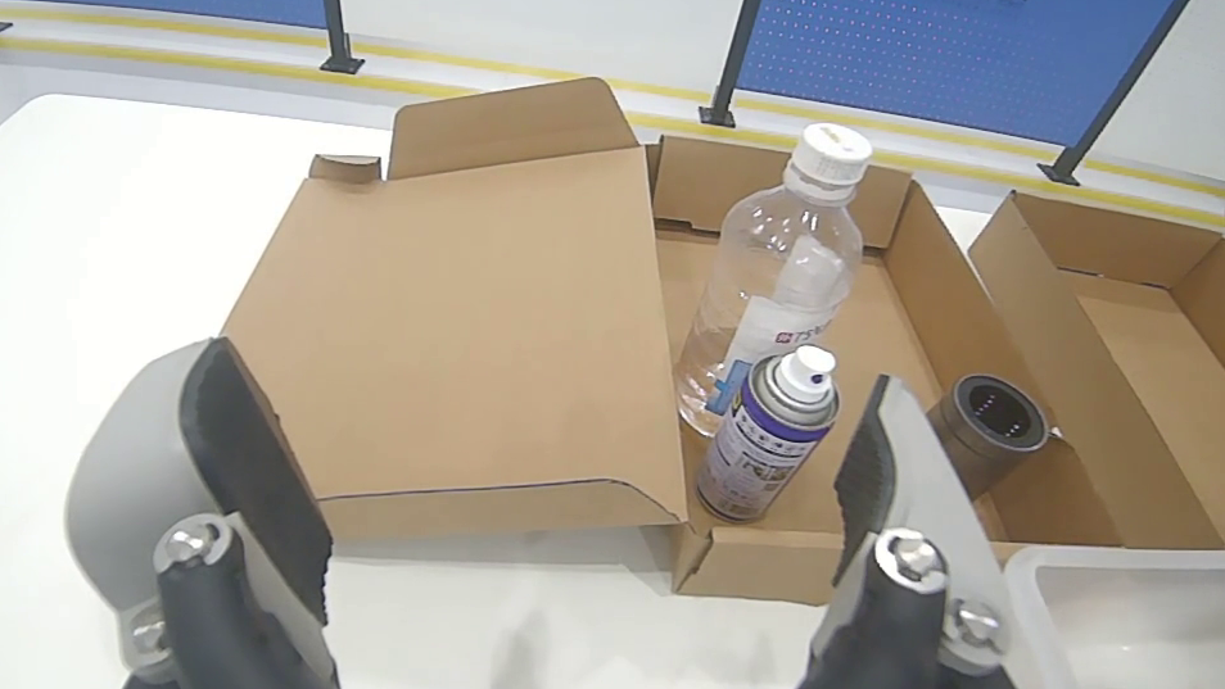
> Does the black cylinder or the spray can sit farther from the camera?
The black cylinder.
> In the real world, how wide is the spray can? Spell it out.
Forty-one millimetres.
